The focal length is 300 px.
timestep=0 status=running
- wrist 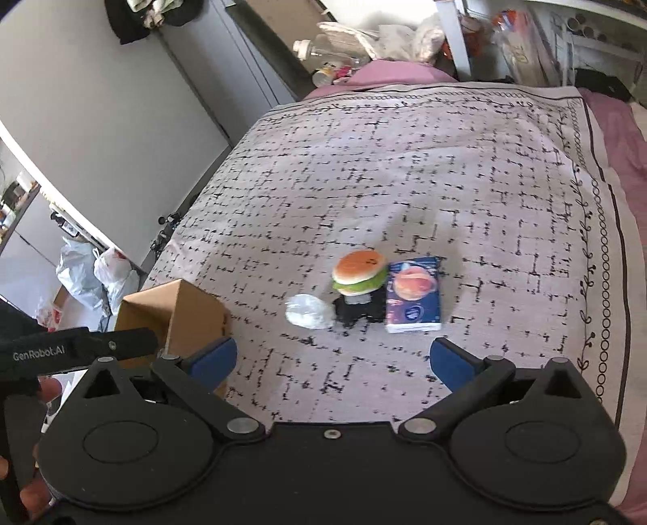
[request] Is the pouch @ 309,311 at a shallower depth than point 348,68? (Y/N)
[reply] Y
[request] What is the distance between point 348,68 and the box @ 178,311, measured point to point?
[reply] 32.6 inches or so.
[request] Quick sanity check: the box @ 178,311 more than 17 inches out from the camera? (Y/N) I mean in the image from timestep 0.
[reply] N
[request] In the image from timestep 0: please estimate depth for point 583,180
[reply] Maybe 11.4 inches.
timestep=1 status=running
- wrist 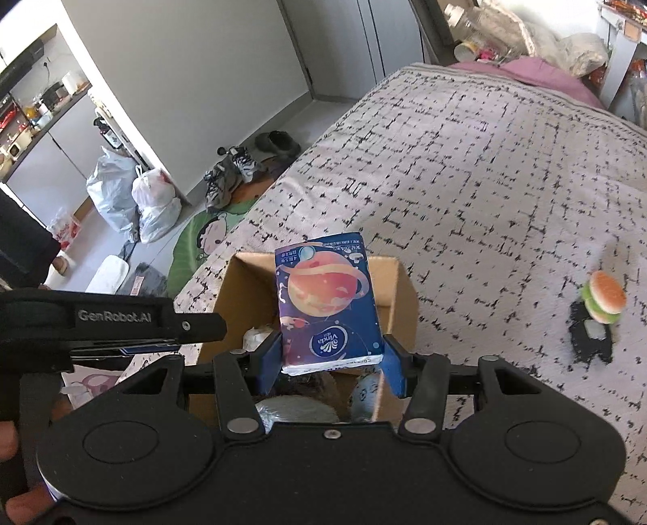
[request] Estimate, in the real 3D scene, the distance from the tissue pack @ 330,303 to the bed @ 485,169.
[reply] That's roughly 13.4 inches.
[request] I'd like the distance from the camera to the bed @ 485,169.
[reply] Around 14.2 inches.
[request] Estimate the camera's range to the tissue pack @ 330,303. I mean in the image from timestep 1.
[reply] Somewhere near 5.5 inches.
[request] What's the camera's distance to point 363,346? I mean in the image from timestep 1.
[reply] It's roughly 5.1 inches from the lens.
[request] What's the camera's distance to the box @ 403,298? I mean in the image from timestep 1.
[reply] 8.5 inches from the camera.
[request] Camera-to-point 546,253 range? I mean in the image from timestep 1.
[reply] The camera is 10.5 inches from point 546,253.
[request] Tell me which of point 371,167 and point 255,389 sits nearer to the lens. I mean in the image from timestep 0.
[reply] Point 255,389, by the look of it.
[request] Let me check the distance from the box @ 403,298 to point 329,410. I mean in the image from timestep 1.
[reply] Best guess: 4.4 inches.
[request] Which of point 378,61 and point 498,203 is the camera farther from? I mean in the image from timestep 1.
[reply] Point 378,61, I'd say.
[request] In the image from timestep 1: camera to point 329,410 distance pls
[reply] About 9.1 inches.
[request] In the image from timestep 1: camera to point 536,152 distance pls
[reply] Somewhere near 13.9 inches.
